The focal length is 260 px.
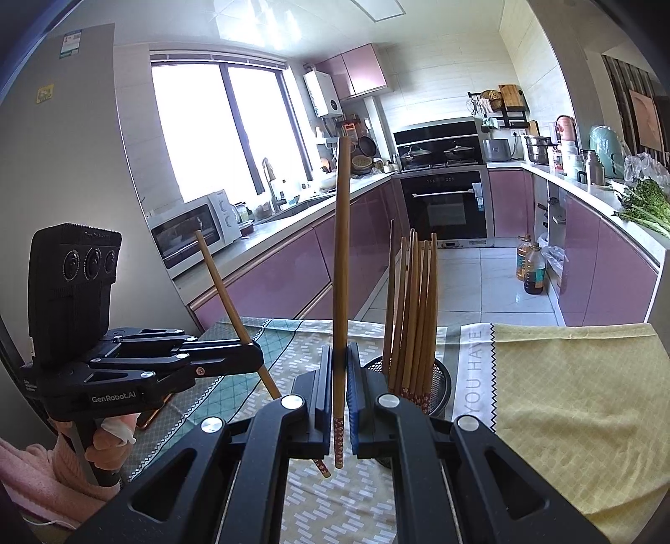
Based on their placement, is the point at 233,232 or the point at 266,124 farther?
the point at 266,124

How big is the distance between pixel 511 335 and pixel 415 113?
109.24 inches

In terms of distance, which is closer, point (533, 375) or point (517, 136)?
point (533, 375)

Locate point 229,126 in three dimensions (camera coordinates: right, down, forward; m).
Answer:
(-0.786, -1.202, 1.490)

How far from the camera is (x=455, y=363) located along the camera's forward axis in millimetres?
313

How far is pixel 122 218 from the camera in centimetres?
42.7

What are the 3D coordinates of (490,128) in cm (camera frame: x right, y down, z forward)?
(155.2, -163.1, 186.8)

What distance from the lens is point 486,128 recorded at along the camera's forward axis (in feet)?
6.189

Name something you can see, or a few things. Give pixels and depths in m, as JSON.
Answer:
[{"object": "holder", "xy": [439, 376], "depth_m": 0.206}]

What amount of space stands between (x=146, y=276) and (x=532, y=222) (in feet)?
8.292

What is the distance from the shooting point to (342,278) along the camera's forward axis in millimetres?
108

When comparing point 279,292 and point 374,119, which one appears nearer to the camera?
point 279,292

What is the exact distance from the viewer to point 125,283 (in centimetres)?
44.5

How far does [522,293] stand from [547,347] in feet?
5.034

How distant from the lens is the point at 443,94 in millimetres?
1925

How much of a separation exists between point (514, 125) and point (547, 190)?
1205 millimetres

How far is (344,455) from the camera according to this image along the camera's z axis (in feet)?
0.793

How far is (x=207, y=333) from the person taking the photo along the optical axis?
1.896 ft
